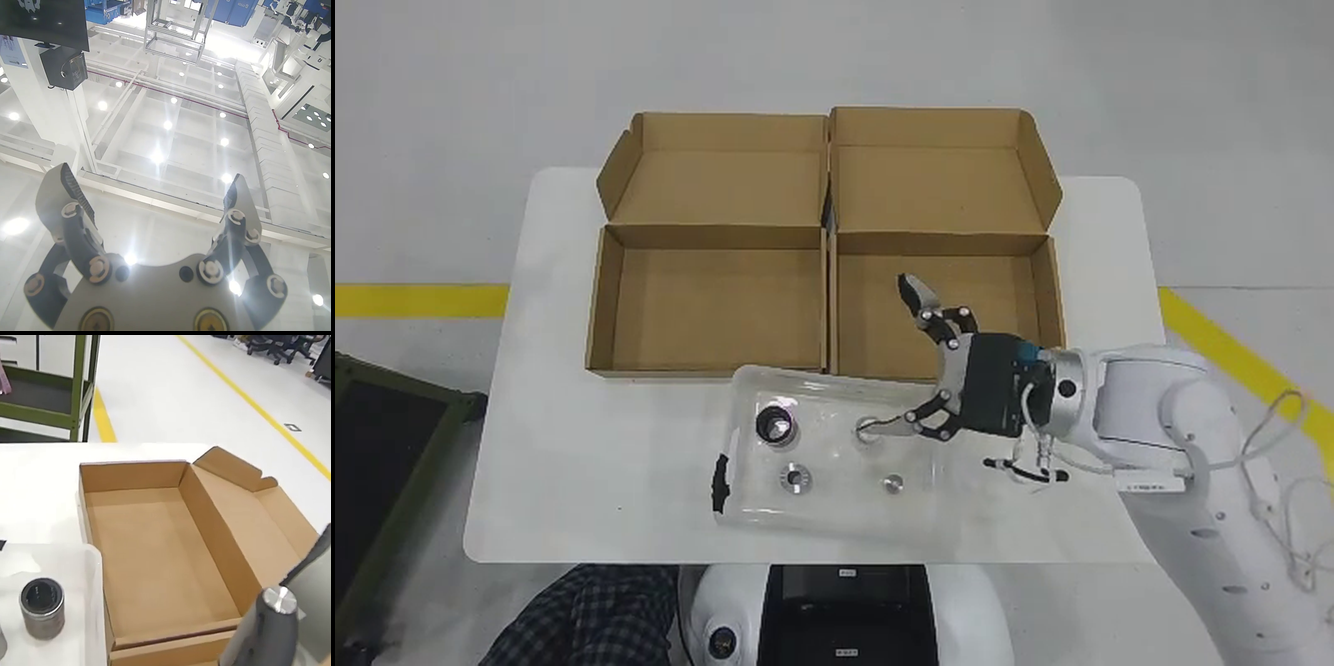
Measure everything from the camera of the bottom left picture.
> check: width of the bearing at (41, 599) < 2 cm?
no
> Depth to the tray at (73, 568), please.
Estimated at 39 cm.
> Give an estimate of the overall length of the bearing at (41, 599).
That's around 8 cm.
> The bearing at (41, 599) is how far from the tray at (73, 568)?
Somewhere around 5 cm.
